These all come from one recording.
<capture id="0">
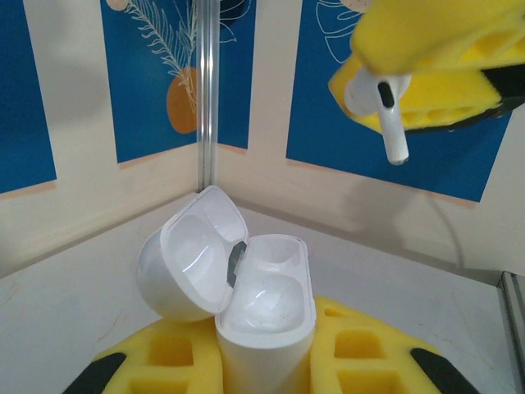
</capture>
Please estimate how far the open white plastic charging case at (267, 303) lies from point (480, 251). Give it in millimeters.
724 millimetres
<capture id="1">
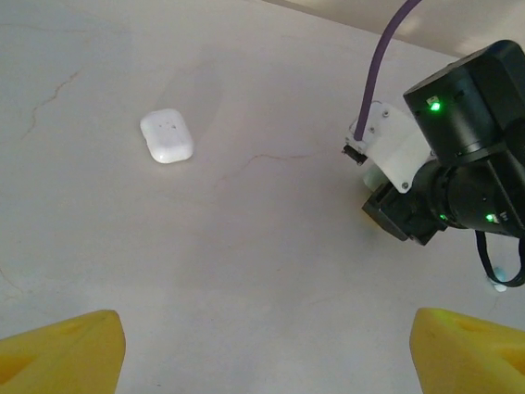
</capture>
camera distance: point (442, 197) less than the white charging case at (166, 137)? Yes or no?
yes
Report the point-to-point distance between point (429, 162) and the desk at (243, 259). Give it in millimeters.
189 millimetres
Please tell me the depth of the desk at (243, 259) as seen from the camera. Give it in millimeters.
342 millimetres
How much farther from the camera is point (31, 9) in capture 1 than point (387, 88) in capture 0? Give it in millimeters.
314 millimetres
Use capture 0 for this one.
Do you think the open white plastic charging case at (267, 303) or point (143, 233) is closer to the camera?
the open white plastic charging case at (267, 303)
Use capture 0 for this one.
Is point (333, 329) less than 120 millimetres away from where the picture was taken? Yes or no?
yes
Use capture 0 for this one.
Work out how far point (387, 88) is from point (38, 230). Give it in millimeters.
644 millimetres
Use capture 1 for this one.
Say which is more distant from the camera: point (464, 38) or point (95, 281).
point (464, 38)
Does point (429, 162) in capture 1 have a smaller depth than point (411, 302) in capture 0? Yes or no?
yes
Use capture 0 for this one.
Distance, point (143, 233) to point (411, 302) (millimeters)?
516 millimetres
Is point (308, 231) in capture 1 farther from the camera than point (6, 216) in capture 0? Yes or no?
no
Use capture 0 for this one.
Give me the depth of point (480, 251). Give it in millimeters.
638 millimetres
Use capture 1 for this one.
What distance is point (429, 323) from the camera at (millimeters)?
84 millimetres
